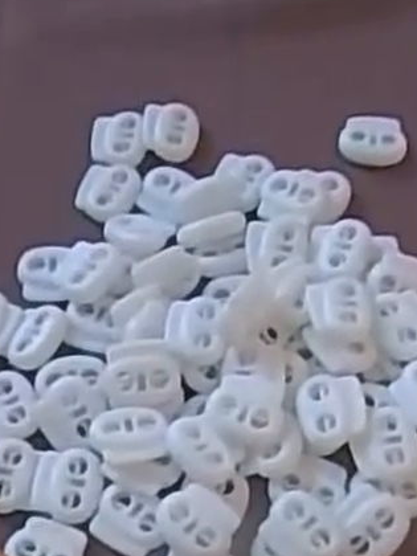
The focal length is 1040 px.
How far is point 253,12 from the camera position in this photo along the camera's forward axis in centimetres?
39.7

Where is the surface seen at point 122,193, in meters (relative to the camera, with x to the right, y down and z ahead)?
(-0.028, -0.027, 0.347)

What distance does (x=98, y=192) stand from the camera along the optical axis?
344 mm

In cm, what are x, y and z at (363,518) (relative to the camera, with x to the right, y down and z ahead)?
(4.3, 6.6, 28.0)

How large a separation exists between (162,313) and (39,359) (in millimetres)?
40

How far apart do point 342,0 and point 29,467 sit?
0.212 meters

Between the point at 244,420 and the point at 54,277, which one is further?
the point at 54,277

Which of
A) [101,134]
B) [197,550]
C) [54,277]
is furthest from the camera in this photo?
[101,134]

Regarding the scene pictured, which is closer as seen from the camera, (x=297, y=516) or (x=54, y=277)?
(x=297, y=516)

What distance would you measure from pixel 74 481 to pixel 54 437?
0.052 feet

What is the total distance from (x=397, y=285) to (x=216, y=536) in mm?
98

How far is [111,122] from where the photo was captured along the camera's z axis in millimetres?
364

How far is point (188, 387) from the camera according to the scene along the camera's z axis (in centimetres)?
30.7

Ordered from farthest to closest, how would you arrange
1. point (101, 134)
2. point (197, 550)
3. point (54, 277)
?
point (101, 134) > point (54, 277) > point (197, 550)

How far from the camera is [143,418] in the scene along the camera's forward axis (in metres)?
0.294

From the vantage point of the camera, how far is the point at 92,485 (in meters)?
0.289

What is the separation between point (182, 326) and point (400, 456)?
0.074 m

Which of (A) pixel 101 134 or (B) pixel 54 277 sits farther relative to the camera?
(A) pixel 101 134

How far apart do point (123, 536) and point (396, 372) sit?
3.69 inches

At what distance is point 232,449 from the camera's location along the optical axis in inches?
11.37

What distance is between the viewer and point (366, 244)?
0.327 metres

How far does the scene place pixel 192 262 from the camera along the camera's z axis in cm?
32.7

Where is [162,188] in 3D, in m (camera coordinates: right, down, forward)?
(-0.015, -0.029, 0.347)
